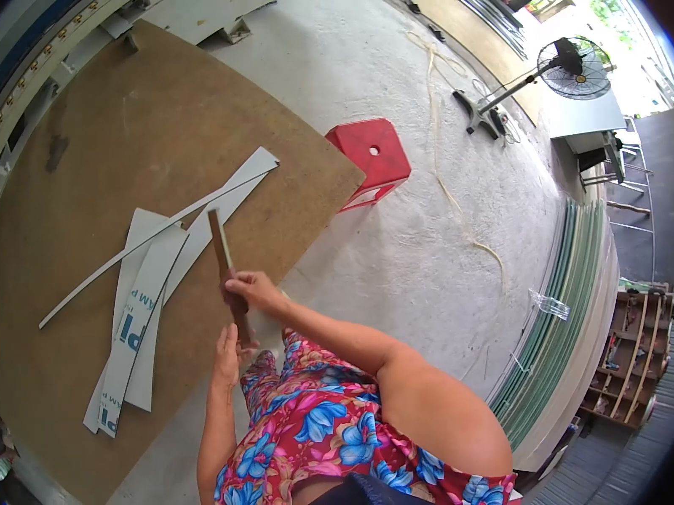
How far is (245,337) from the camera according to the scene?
43.1 centimetres

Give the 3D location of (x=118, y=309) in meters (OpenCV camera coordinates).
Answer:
(-0.554, 0.148, 0.478)

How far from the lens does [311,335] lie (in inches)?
16.25

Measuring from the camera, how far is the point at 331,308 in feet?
3.962

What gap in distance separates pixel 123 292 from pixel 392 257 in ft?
3.845

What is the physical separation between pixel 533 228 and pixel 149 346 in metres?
2.304

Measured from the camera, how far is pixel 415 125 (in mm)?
1339

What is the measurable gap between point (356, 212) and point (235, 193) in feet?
2.450

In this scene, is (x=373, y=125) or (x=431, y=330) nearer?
(x=373, y=125)

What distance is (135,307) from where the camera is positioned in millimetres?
493

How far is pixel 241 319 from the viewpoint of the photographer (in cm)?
43.6

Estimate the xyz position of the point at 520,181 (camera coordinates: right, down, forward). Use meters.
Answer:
(1.398, -0.535, 1.555)

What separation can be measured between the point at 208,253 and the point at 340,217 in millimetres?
731

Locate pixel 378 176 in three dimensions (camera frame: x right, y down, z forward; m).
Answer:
(0.142, -0.258, 0.853)

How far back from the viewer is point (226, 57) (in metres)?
1.010

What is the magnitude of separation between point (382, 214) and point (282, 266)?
76.7cm

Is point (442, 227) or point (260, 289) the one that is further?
point (442, 227)

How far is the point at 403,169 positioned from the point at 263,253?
57.2 centimetres

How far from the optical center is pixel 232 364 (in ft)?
1.267

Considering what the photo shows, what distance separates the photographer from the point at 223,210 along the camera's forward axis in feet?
1.910

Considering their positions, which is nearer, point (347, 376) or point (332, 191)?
point (347, 376)

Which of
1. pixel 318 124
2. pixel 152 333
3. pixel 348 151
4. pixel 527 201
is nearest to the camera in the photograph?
pixel 152 333

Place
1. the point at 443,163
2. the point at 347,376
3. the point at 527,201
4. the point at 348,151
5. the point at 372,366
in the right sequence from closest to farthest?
the point at 372,366
the point at 347,376
the point at 348,151
the point at 443,163
the point at 527,201
